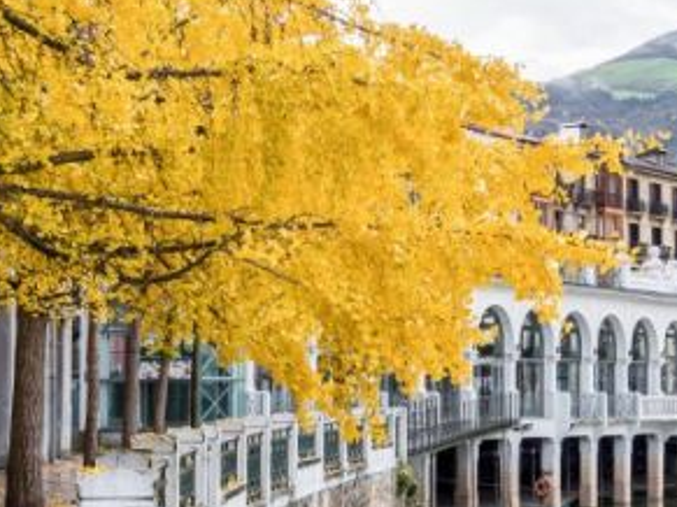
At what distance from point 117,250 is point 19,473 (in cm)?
1003

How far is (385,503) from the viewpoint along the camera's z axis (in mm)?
31089

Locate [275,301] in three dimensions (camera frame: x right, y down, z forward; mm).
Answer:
(-469, 357, 11932)

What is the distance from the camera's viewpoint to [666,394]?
6002cm

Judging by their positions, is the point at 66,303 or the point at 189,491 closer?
the point at 189,491

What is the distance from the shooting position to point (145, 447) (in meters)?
15.4

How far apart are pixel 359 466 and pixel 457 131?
1937cm

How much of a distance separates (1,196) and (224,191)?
2.04m

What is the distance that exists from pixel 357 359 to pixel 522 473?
49.6 m

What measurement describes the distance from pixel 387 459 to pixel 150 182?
67.4 ft

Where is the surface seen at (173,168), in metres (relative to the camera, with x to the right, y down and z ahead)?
(-1.17, -0.60, 11.33)

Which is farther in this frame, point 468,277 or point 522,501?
point 522,501

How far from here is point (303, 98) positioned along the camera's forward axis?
32.7 ft

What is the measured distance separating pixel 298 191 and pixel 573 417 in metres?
42.9

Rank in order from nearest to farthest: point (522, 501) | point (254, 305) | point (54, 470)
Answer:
point (254, 305)
point (54, 470)
point (522, 501)

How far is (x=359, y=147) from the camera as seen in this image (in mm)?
10065

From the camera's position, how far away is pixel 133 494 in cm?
938

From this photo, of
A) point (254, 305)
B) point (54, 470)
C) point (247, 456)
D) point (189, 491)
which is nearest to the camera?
point (254, 305)

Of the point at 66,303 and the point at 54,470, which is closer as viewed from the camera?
the point at 66,303

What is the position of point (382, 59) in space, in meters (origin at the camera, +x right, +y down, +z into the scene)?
(0.28, -1.23, 10.05)

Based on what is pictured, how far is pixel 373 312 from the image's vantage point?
36.3 feet

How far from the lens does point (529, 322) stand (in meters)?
55.3

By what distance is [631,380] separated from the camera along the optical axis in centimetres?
6281
